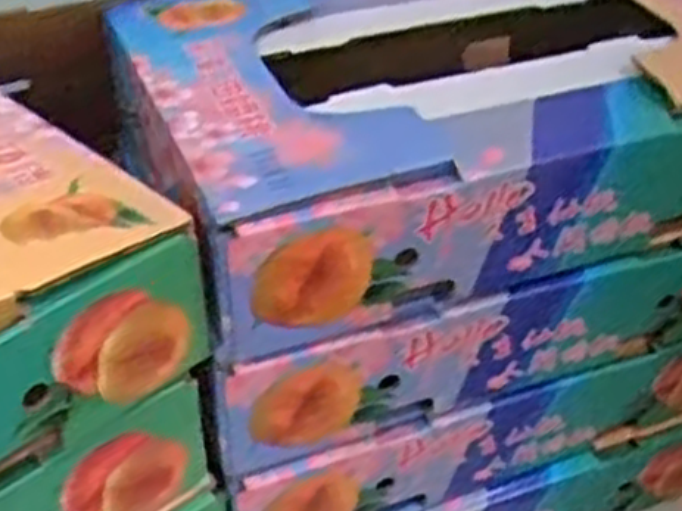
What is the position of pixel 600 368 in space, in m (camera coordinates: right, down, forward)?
(0.174, 0.076, 0.716)

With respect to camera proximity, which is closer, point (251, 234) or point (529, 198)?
point (251, 234)

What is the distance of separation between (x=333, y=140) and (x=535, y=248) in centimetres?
13.5

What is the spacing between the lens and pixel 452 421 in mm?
693

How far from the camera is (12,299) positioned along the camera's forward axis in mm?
480

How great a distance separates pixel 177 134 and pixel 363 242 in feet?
0.383

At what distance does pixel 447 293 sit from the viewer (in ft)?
2.016

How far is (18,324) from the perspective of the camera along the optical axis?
19.07 inches

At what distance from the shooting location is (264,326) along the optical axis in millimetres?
568

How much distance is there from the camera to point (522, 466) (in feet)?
2.469

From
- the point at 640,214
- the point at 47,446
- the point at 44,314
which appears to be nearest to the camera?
the point at 44,314

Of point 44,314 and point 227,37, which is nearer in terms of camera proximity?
point 44,314

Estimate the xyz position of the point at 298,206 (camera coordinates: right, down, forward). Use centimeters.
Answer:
(-2.1, -2.4, 54.7)

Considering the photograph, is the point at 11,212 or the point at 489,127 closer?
the point at 11,212

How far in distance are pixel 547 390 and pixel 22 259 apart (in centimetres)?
36.1

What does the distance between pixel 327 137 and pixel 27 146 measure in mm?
154

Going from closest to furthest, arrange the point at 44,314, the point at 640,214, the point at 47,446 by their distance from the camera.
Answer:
the point at 44,314 < the point at 47,446 < the point at 640,214

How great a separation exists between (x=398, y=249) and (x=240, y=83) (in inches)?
5.39

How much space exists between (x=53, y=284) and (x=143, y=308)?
0.052 meters

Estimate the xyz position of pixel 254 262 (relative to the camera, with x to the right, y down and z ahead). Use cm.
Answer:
(-4.3, 0.4, 53.8)

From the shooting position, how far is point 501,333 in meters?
0.652

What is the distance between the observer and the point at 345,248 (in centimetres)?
55.4

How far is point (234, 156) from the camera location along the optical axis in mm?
564
